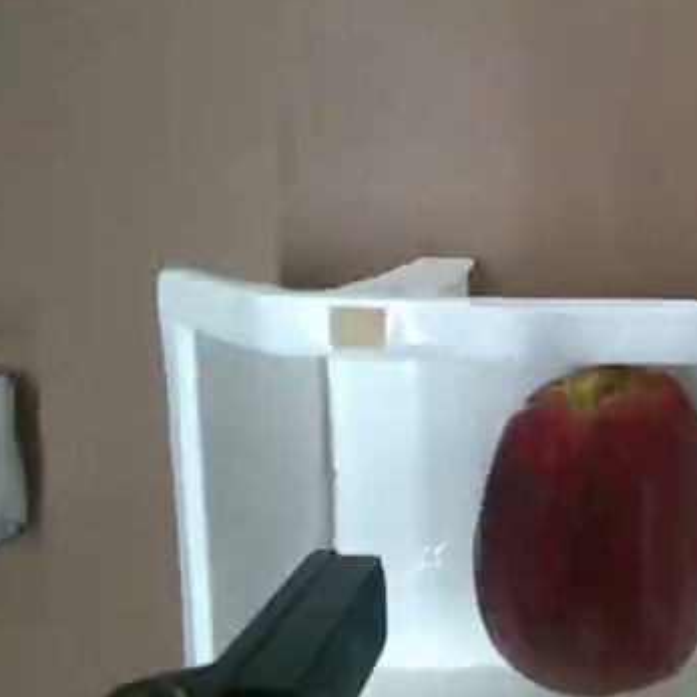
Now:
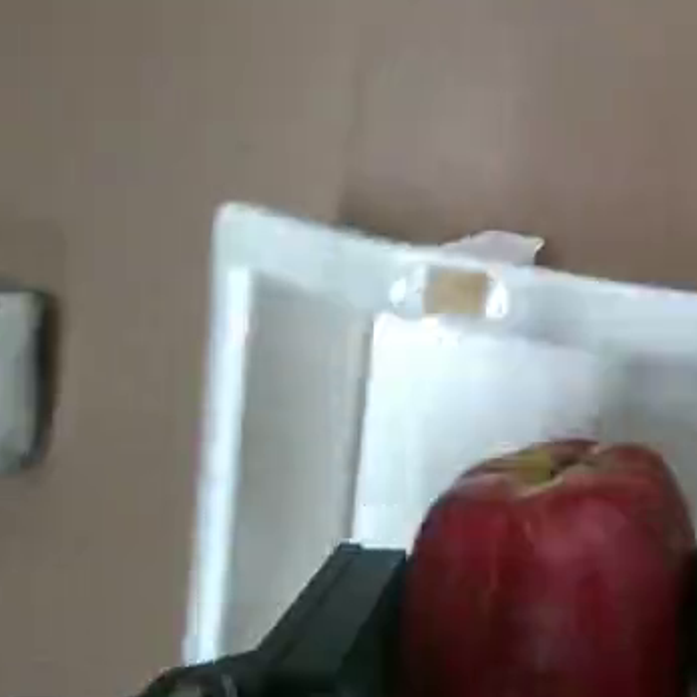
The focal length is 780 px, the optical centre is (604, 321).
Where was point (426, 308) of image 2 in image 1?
[337, 342]
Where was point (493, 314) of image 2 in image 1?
[395, 339]
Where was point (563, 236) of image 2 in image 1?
[490, 253]
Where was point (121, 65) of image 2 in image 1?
[56, 152]
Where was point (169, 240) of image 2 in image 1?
[125, 308]
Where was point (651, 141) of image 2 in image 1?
[559, 154]
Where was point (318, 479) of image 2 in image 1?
[293, 510]
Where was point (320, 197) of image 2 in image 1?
[259, 249]
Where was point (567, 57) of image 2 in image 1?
[469, 87]
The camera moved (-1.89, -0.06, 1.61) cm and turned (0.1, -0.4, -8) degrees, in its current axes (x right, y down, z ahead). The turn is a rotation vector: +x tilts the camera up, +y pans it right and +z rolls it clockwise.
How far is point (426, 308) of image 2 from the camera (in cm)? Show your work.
Same point in image 1: (337, 342)
Lens distortion: small
Corrected for the turn = (337, 342) rotated by (-0.1, 0.4, 8) degrees = (343, 306)
Disparity in x = 343 - 426 = -83 px
Pixels from centre = 343 - 604 = -261 px
Depth = (focal length * move right - pixels from centre * move ahead) / disparity = (780 * (-1.89) - (-261) * 1.61) / (-83) = (-1474.2 - (-420.21)) / (-83) = -1053.99 / (-83) = 12.7 cm
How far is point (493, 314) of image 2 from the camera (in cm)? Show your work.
Same point in image 1: (395, 339)
Lens distortion: small
Corrected for the turn = (395, 339) rotated by (-0.1, 0.4, 8) degrees = (400, 311)
Disparity in x = 400 - 493 = -93 px
Pixels from centre = 400 - 604 = -204 px
Depth = (focal length * move right - pixels from centre * move ahead) / disparity = (780 * (-1.89) - (-204) * 1.61) / (-93) = (-1474.2 - (-328.44)) / (-93) = -1145.76 / (-93) = 12.3 cm
